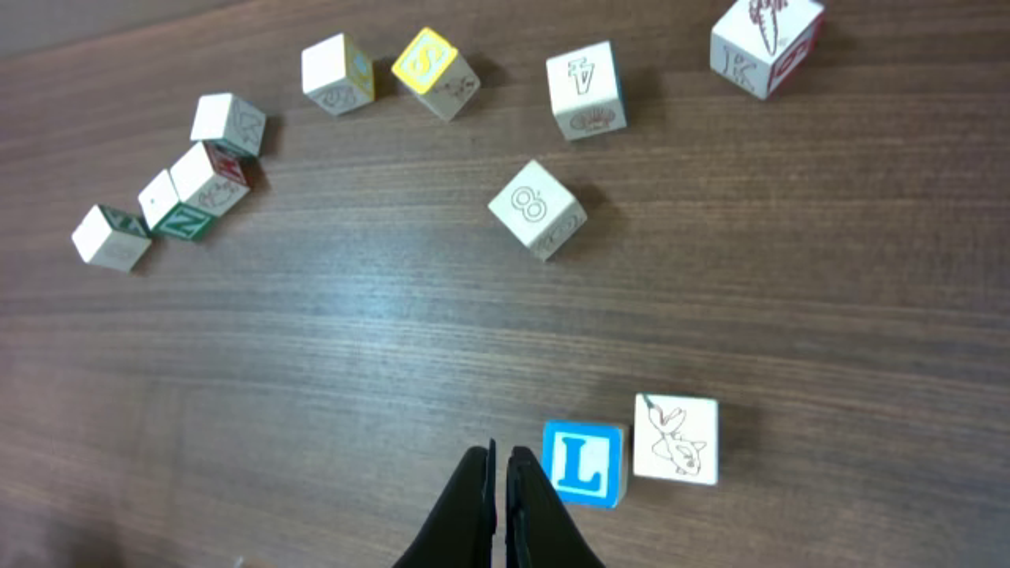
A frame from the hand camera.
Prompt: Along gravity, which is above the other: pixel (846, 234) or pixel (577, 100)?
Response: pixel (577, 100)

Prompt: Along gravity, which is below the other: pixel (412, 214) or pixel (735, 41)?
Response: pixel (412, 214)

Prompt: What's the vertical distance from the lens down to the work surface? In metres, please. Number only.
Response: 0.237

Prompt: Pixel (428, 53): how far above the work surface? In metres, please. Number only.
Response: 0.032

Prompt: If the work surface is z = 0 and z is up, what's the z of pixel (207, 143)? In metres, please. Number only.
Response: 0.026

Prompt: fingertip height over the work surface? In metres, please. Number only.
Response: 0.144

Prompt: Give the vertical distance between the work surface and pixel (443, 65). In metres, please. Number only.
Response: 0.031

